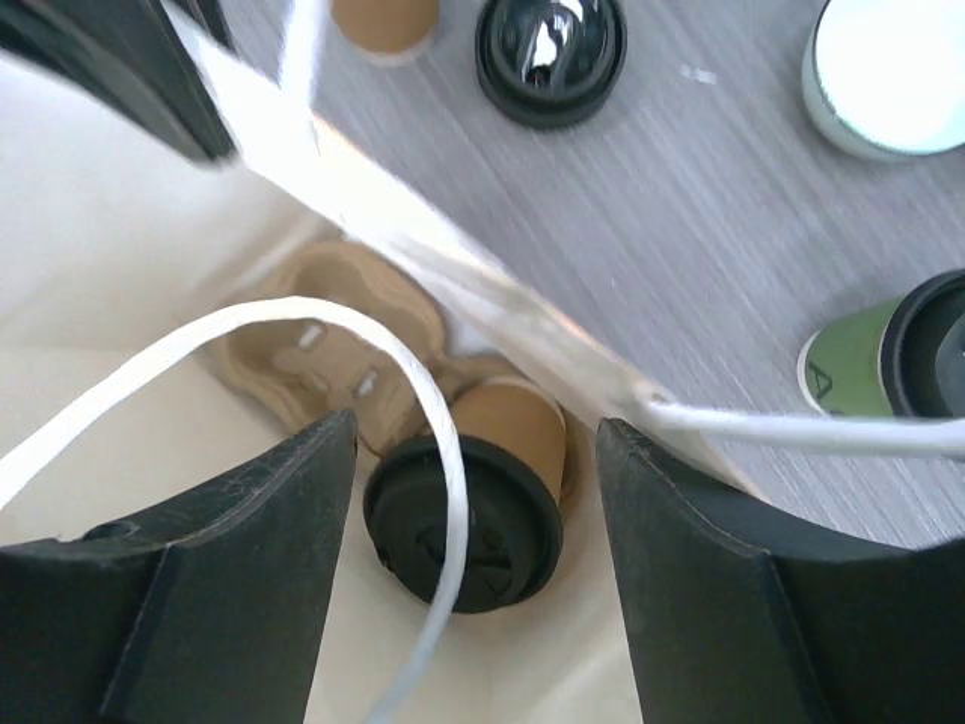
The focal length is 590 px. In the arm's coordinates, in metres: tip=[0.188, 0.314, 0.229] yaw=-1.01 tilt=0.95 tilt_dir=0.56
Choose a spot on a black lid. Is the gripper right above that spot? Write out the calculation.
Black lid: at (551, 56)
Going straight down, the gripper lands at: (481, 418)
Gap right in the image ≈ 0.038 m
Gap up in the image ≈ 0.205 m
Image right, in the arm's axes = (cos(yaw), sin(yaw)) = (cos(-1.01), sin(-1.01)) = (0.532, -0.847)
Image up, in the arm's axes = (-sin(yaw), cos(yaw)) = (0.847, 0.532)
Move = gap right × image right + gap up × image up = 0.038 × (0.532, -0.847) + 0.205 × (0.847, 0.532) = (0.194, 0.077) m
Goal = tip + move = (0.188, 0.314) + (0.194, 0.077) = (0.382, 0.391) m
Distance to move = √(0.194² + 0.077²) = 0.209 m
Lined up (within 0.02 m)? 0.209 ≥ 0.02, so no
